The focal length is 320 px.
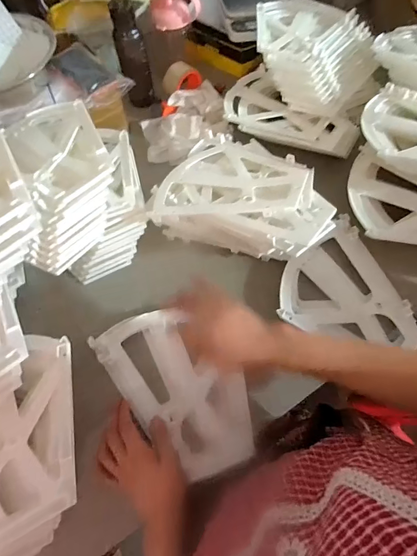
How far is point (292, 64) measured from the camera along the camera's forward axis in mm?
596

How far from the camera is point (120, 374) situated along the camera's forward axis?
54.3cm

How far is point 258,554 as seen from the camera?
0.29 m

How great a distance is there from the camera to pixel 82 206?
490 mm

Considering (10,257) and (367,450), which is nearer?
(367,450)

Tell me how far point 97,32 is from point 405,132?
2.581 ft

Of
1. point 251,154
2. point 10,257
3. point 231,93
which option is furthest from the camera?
point 231,93

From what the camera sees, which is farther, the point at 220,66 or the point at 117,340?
the point at 220,66

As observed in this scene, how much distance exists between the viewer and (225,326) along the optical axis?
0.42 m

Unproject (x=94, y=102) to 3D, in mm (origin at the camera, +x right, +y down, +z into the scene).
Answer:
(-226, -350, 608)

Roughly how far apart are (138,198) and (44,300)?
244mm

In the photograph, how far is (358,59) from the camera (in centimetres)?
66.5

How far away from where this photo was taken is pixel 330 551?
24.8 cm

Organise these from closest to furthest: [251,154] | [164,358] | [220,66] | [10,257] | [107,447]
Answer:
[10,257], [107,447], [164,358], [251,154], [220,66]

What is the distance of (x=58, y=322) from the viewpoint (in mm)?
585

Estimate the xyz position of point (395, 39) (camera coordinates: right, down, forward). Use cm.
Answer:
(41.8, -53.2, 65.9)

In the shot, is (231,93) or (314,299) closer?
(314,299)

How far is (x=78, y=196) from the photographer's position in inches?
19.07

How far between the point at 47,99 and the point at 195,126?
307 millimetres

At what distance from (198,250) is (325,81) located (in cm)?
43.9

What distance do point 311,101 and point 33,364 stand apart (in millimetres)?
694

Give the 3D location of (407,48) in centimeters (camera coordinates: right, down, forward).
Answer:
(43.7, -50.4, 64.8)

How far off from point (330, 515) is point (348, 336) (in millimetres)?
323
